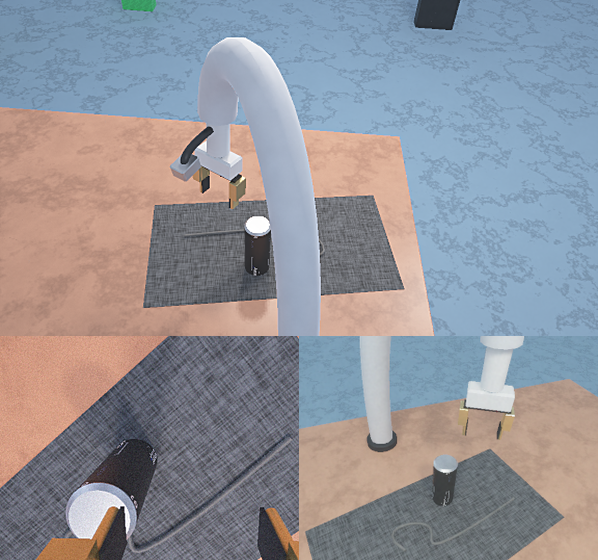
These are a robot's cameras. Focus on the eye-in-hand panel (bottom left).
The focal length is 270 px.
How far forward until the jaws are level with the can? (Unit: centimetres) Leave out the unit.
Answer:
6
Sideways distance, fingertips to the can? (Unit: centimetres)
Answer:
left by 6
